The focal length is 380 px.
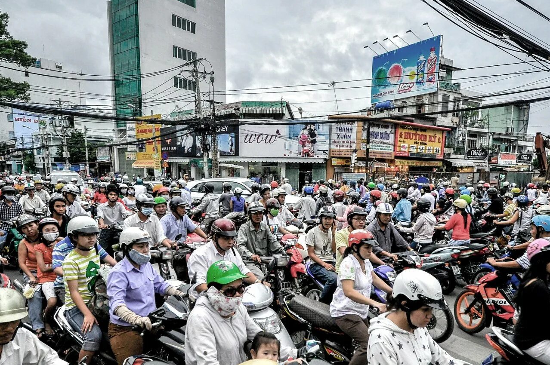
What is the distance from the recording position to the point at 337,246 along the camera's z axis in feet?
18.4

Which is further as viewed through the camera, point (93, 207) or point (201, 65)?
point (201, 65)

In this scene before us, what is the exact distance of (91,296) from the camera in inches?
154

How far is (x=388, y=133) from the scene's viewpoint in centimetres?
3134

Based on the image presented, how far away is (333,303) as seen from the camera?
13.2ft

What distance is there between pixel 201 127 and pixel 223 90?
44.5 metres

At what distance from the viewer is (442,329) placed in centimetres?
526

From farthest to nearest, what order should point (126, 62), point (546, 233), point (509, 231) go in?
point (126, 62), point (509, 231), point (546, 233)

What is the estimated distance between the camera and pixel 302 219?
1072cm

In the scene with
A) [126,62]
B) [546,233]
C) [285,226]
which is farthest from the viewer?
[126,62]

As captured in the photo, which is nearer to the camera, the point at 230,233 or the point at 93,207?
the point at 230,233

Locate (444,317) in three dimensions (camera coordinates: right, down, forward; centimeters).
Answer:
(258, 205, 547)

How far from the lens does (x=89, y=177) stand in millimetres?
38043

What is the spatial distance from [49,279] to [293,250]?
140 inches

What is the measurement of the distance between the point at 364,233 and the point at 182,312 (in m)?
2.12

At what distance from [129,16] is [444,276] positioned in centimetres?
5816

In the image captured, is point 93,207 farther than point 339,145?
No

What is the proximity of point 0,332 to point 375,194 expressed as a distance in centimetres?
1134

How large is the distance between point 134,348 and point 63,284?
1.81 metres

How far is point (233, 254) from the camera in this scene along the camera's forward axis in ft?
15.0

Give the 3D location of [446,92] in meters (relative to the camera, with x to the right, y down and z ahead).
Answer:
(20.24, -10.41, 44.89)

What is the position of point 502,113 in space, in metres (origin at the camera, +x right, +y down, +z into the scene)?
(35.04, -10.40, 57.86)

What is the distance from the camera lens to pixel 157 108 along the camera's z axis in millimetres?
55597
